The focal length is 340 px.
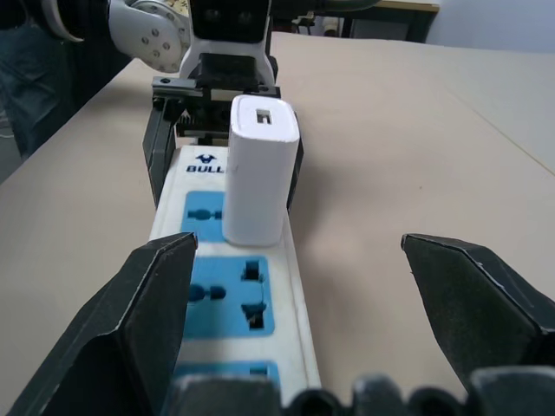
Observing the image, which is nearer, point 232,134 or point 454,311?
point 454,311

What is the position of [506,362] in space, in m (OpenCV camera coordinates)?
(0.044, 0.029, 0.064)

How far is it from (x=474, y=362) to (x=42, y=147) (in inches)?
11.29

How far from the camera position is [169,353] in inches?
2.92

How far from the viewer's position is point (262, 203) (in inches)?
4.71

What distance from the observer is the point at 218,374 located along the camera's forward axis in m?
0.090

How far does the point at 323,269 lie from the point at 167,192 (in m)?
0.080

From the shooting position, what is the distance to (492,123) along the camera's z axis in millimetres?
332

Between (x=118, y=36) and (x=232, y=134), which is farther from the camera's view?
(x=118, y=36)

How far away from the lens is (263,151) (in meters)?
0.109

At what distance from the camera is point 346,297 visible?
15.1 centimetres

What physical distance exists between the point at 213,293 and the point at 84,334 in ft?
0.202

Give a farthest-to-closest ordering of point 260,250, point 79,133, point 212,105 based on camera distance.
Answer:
point 79,133
point 212,105
point 260,250

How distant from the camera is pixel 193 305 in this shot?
10.9cm

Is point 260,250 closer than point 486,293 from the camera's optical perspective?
No

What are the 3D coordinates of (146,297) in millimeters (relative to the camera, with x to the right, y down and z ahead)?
(-24, 17, 64)

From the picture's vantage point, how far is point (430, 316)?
0.292ft

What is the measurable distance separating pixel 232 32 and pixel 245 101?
8.6 cm

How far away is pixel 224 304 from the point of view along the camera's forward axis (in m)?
0.111

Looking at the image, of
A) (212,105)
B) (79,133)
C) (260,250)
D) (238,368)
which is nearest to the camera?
(238,368)

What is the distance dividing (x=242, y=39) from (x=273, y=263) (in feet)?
0.450

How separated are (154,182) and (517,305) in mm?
148

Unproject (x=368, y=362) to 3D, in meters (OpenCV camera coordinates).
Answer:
(0.035, 0.058, 0.126)
